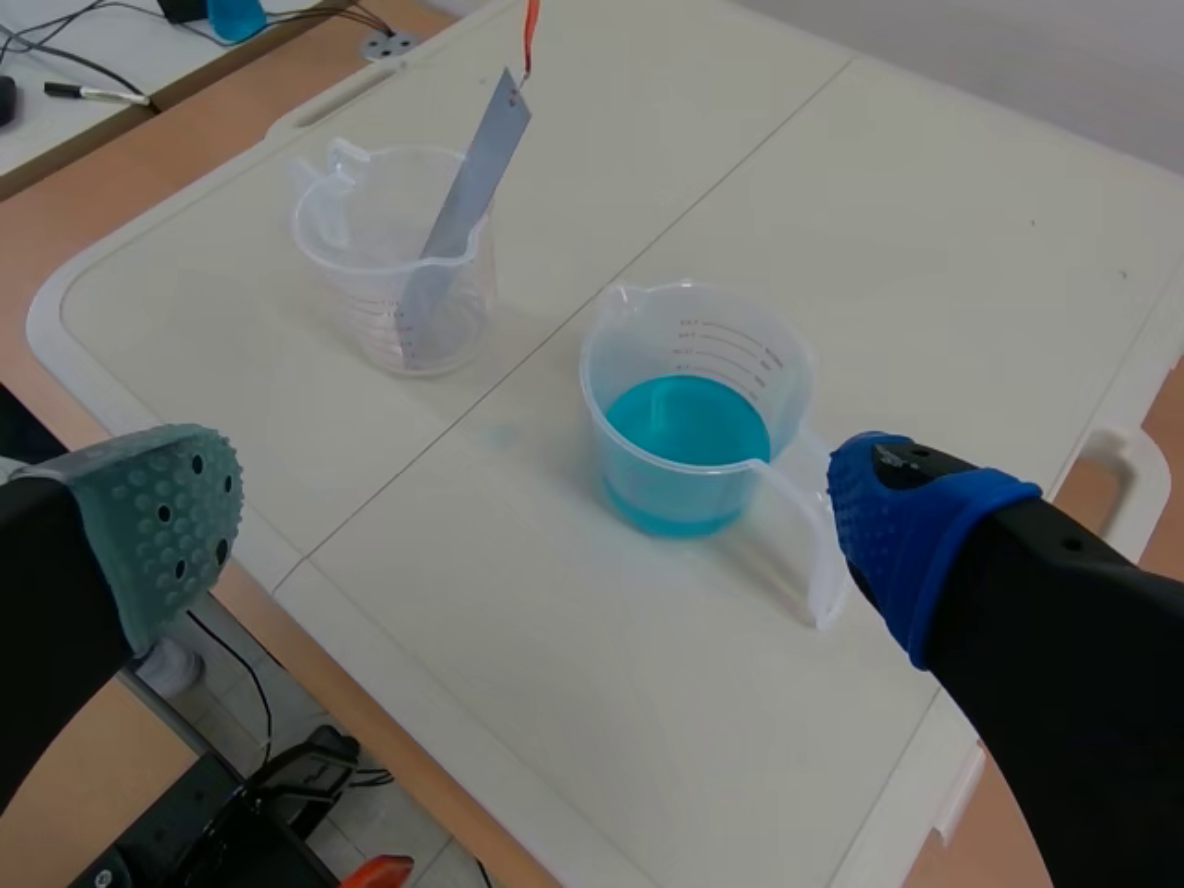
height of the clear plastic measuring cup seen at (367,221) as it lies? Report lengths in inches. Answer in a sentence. Its top is 3.5 inches up.
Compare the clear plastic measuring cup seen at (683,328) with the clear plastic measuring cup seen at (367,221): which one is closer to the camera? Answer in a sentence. It looks like the clear plastic measuring cup seen at (683,328) is nearer.
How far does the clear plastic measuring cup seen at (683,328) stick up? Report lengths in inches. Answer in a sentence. I'd say 3.3 inches.
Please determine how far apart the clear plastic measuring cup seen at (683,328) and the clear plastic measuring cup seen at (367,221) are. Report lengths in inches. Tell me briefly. Close to 6.9 inches.
